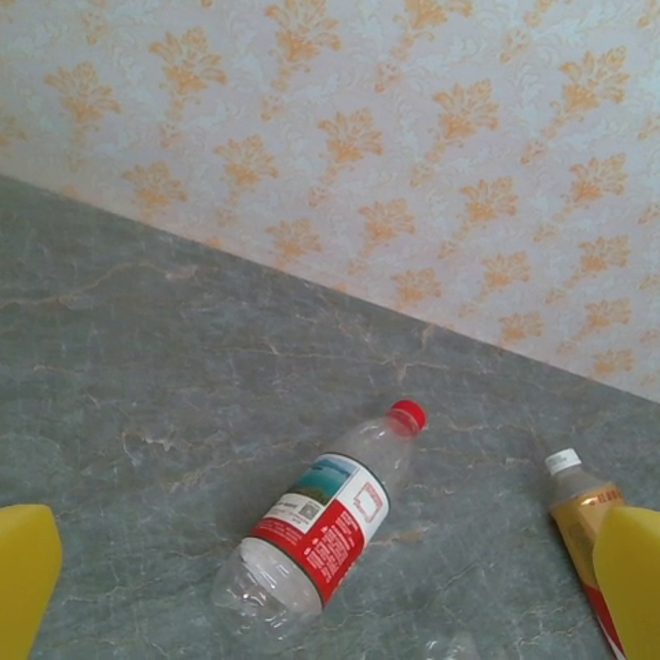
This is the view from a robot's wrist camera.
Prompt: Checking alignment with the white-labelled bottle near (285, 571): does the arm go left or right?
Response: Left.

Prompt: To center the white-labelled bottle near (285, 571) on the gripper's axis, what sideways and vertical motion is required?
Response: Left 1.0 in and down 7.9 in.

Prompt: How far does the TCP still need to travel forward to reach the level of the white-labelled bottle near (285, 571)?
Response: Roughly 6.4 in.

